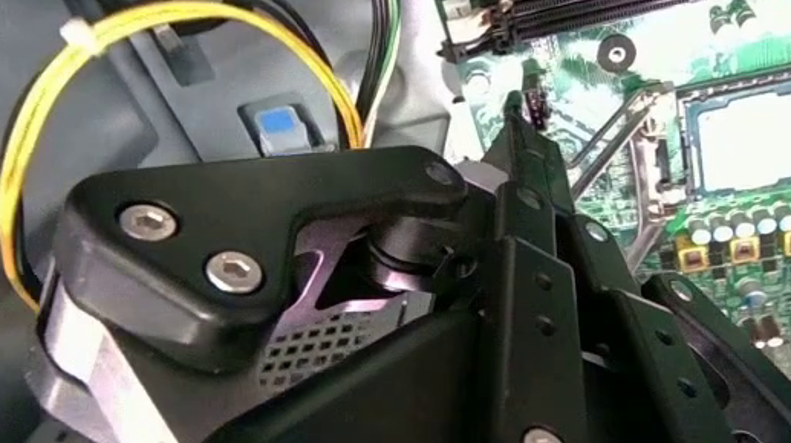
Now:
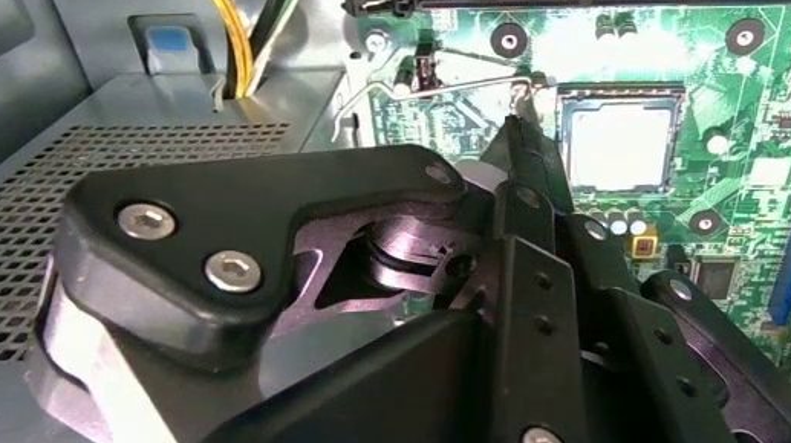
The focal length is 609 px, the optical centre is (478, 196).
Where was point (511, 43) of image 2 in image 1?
[619, 56]
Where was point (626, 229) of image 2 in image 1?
[775, 226]
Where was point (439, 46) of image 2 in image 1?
[545, 75]
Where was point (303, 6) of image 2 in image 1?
[401, 62]
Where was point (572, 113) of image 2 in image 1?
[698, 116]
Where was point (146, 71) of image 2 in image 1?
[260, 154]
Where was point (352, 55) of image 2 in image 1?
[455, 100]
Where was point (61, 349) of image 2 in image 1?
on the gripper
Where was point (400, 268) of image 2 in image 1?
moved
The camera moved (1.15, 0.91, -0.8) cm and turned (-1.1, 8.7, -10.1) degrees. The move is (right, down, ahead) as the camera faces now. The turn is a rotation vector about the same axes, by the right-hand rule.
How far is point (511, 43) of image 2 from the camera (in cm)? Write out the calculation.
Match in image 1: (619, 56)
Lens distortion: small
Without the rotation = (619, 56) rotated by (1.1, -8.7, 10.1) degrees = (548, 66)
Disparity in x = 548 − 511 = 37 px
Pixels from centre = 548 − 478 = 70 px
Depth = (focal length × move right − pixels from centre × move ahead) / disparity = (609 × 1.15 − 70 × (-0.8)) / 37 = (700.35 − (-56)) / 37 = 756.35 / 37 = 20.4 cm
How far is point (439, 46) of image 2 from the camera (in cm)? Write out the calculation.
Match in image 1: (545, 75)
Lens distortion: small
Without the rotation = (545, 75) rotated by (1.1, -8.7, 10.1) degrees = (474, 69)
Disparity in x = 474 − 439 = 35 px
Pixels from centre = 474 − 478 = -4 px
Depth = (focal length × move right − pixels from centre × move ahead) / disparity = (609 × 1.15 − (-4) × (-0.8)) / 35 = (700.35 − 3.2) / 35 = 697.15 / 35 = 19.9 cm
